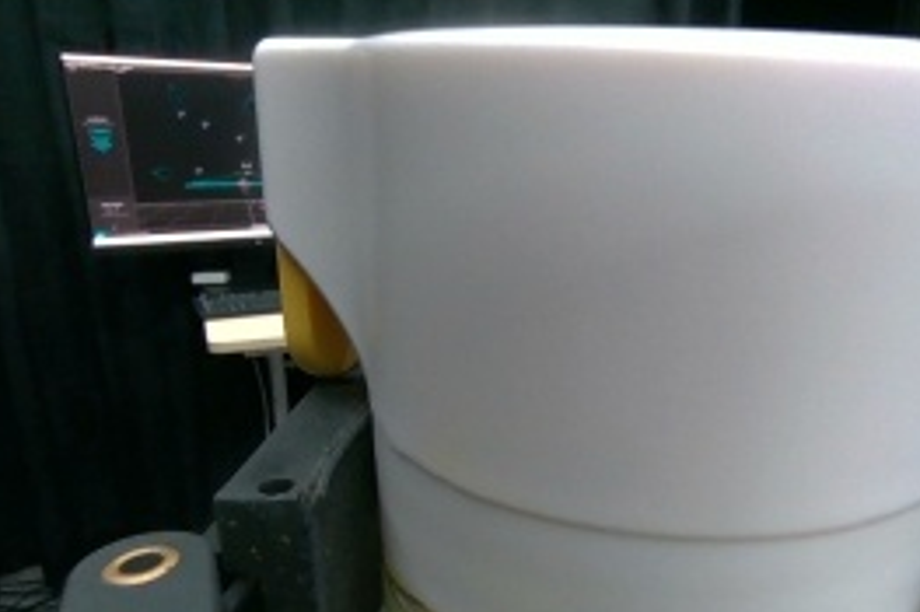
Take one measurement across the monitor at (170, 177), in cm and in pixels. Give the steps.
Real span: about 34.3 cm
Edges: (155, 60), (179, 247)
Span in the image = sqrt((179 - 155)^2 + (247 - 60)^2) = 189 px
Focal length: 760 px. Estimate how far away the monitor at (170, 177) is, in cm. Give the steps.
Depth = focal length * real span / span in the image = 760 * 34.3 / 189 = 137.9 cm
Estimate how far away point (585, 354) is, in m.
0.060
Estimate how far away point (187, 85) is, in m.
1.420
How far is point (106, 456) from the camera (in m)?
1.672
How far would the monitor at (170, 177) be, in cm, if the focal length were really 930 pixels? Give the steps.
Depth = focal length * real span / span in the image = 930 * 34.3 / 189 = 168.8 cm
